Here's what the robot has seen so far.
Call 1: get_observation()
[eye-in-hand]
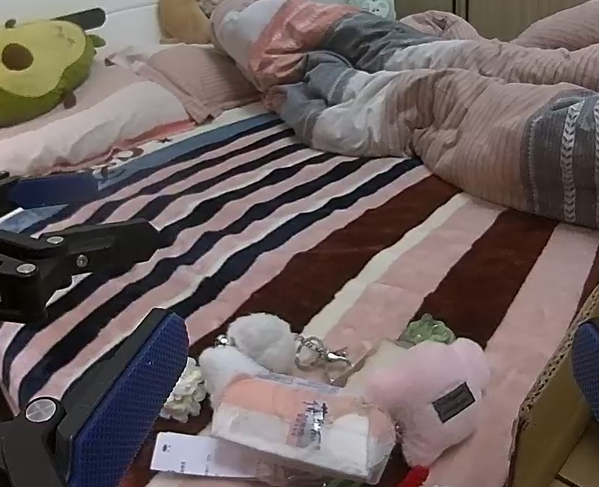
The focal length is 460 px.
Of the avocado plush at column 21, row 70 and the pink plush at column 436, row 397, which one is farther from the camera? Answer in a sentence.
The avocado plush is deeper.
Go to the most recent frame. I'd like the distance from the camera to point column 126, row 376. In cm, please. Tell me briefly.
Depth: 9.3 cm.
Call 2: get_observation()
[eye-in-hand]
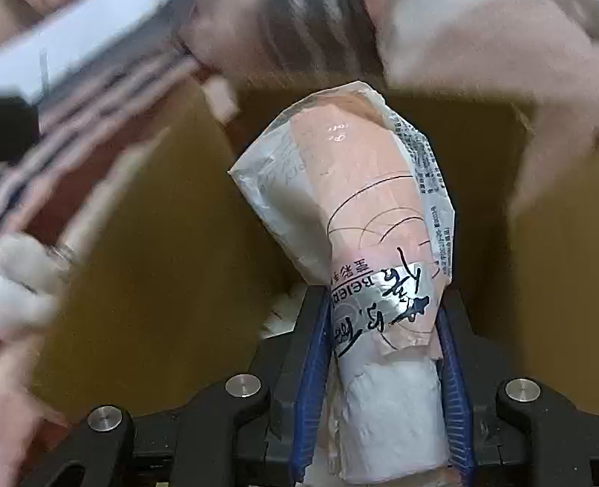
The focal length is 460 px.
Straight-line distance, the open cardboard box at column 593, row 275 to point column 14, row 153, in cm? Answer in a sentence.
That's roughly 18.7 cm.
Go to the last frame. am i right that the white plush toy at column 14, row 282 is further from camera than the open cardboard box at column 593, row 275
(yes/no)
yes
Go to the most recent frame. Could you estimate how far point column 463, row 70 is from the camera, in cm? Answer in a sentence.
I'd estimate 29.7 cm.
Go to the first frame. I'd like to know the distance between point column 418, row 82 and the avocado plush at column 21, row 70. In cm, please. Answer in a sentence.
They're about 84.3 cm apart.
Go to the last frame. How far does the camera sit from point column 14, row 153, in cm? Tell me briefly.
Looks like 10.0 cm.
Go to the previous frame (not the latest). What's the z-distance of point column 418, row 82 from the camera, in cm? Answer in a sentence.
I'd say 70.6 cm.
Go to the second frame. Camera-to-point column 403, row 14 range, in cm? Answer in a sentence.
The depth is 35.2 cm.
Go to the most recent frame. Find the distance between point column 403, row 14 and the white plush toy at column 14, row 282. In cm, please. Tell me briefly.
Around 40.5 cm.
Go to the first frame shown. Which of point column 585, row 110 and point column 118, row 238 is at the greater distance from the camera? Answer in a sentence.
My answer is point column 585, row 110.
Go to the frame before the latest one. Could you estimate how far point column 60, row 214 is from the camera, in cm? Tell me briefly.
Somewhere near 66.8 cm.
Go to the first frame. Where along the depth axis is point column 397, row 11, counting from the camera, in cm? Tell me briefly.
Approximately 220.7 cm.
